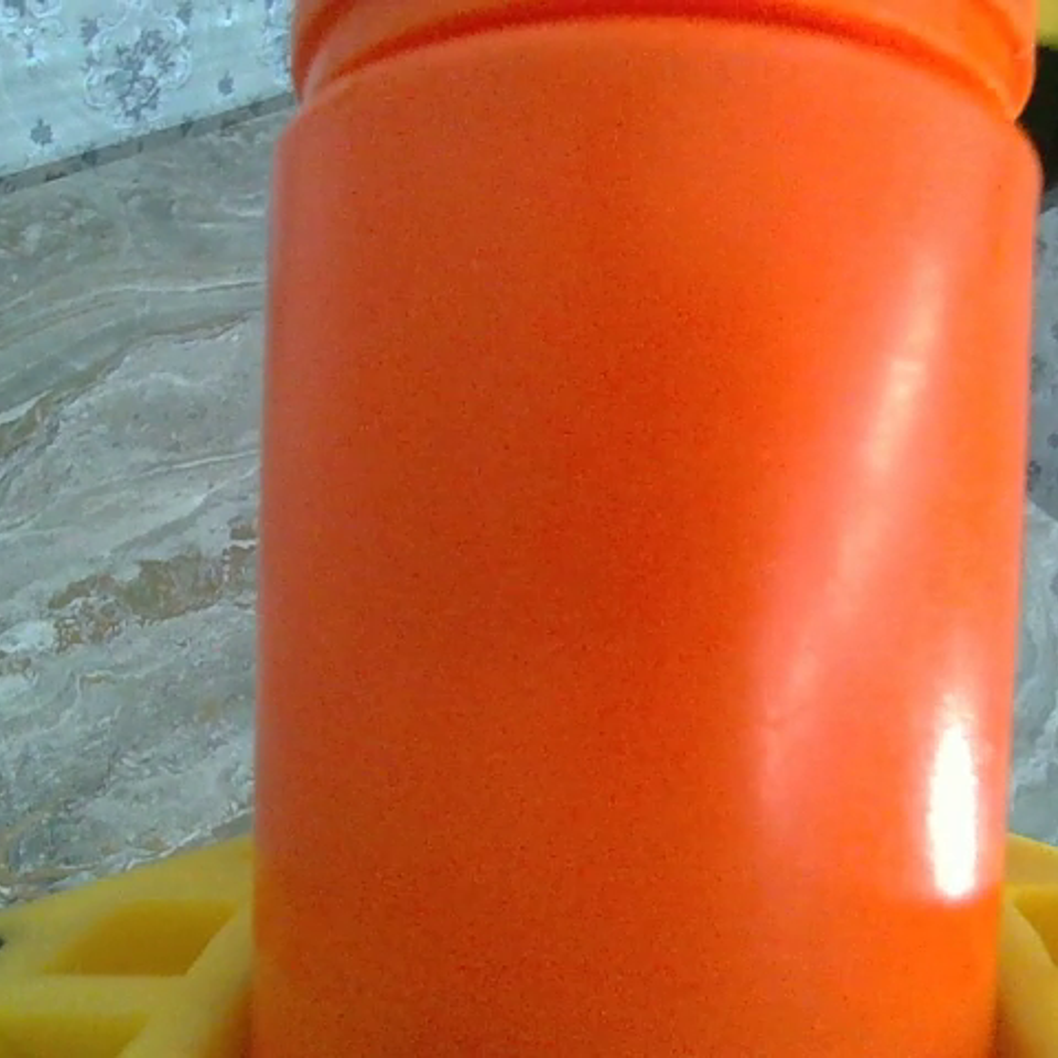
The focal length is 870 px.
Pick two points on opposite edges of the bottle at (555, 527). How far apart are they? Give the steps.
Physical span: about 5.1 cm
Edges: (263, 523), (1021, 534)
Span in the image = sqrt((1021 - 263)^2 + (534 - 523)^2) = 758 px
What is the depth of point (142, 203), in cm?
43.7
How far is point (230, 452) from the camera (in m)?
0.38
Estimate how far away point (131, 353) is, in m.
0.38
